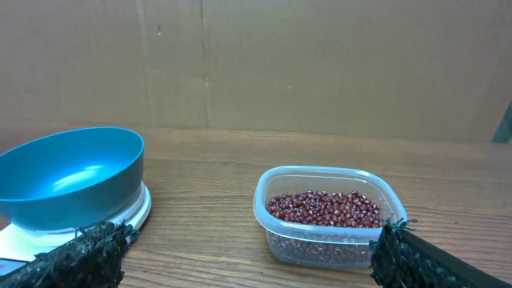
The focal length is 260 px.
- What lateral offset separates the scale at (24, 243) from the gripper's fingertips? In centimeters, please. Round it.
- Left 26 cm.
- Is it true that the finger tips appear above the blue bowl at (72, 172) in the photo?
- No.
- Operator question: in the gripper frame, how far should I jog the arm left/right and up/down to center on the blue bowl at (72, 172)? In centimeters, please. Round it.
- Left 26 cm; down 12 cm.
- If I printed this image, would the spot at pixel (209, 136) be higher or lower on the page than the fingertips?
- Higher.
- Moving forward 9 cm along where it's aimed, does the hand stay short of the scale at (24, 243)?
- Yes.
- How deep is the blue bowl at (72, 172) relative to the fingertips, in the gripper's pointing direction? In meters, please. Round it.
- 0.25 m.
